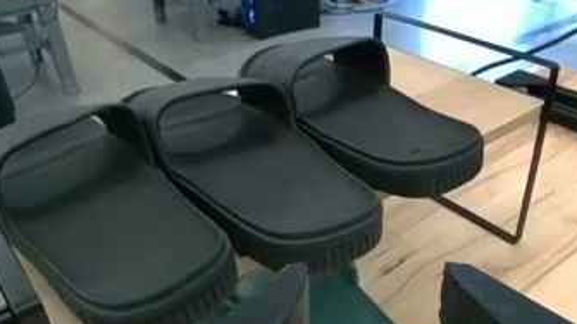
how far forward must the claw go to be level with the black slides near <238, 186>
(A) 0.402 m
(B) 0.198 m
(B) 0.198 m
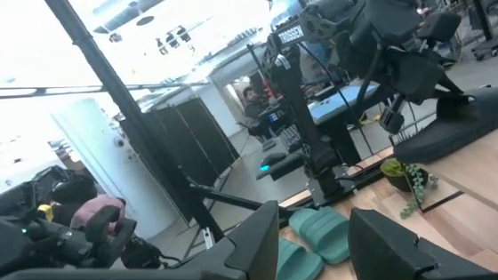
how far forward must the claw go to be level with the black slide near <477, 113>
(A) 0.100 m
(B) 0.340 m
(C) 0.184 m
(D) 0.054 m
(B) 0.340 m
